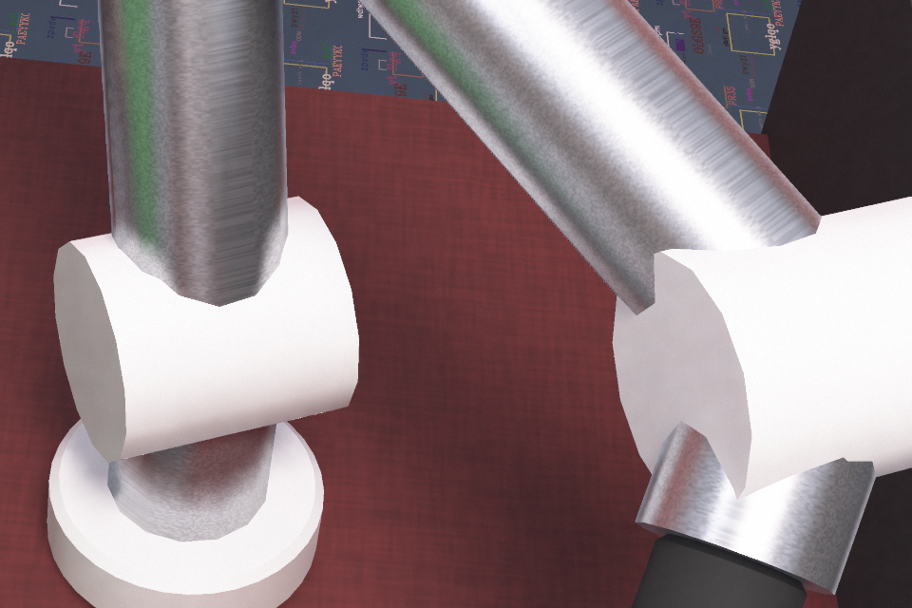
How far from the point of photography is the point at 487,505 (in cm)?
112.4

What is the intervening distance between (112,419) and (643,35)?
0.905 ft

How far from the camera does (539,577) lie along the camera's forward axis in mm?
1099

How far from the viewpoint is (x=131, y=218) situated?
0.948 meters

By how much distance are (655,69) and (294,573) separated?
335 millimetres

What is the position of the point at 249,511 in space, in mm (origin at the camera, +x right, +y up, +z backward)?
(-86, -86, -1045)

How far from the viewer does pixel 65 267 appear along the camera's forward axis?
0.988 metres

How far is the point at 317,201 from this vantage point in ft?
4.087

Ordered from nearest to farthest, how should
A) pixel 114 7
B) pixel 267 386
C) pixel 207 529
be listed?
pixel 114 7 < pixel 267 386 < pixel 207 529

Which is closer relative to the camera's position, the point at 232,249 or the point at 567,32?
the point at 567,32

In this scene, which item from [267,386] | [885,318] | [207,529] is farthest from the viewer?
[207,529]

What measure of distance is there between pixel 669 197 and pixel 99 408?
0.287m

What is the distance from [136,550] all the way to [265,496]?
60mm

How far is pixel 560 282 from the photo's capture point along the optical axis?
123.0cm

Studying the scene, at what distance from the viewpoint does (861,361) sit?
0.781 metres

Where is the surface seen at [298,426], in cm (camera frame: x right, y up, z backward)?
(-7.1, -5.5, -114.1)

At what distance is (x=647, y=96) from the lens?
0.806 meters

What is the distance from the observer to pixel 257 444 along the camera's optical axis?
3.330 ft

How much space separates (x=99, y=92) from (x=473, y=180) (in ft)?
0.639

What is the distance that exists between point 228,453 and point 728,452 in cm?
28.3

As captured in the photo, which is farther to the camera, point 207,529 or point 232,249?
point 207,529

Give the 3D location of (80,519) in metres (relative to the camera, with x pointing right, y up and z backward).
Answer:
(-0.155, -0.089, -1.040)

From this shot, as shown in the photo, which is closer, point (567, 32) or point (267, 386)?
point (567, 32)
